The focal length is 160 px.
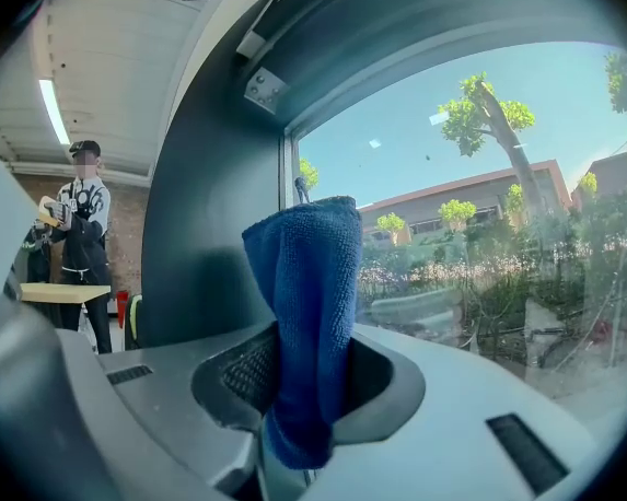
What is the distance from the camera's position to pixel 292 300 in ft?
0.253

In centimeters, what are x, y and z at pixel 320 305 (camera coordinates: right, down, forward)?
(0.3, 2.6, 7.6)

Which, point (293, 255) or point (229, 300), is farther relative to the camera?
point (229, 300)

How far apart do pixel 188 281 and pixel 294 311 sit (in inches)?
3.36

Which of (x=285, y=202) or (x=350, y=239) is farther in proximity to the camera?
(x=285, y=202)

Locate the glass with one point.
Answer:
(485, 240)

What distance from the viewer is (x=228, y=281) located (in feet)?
0.406

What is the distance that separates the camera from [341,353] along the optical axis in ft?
0.238

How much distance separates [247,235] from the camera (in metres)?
0.096

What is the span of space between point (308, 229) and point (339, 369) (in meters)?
0.072

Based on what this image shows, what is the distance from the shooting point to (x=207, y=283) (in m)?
0.112

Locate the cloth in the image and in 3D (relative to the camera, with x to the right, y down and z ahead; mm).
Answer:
(305, 295), at (-4, 21, 76)

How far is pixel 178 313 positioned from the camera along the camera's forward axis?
0.311 feet

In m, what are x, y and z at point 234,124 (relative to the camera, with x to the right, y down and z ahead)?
(-0.080, -0.128, 0.132)

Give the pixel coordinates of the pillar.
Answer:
(202,218)

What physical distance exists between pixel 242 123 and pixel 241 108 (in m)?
0.021

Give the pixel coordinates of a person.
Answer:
(81,240)

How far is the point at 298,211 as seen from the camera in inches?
3.09

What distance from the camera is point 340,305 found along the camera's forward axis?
0.234 ft

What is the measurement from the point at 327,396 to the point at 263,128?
9.47 inches
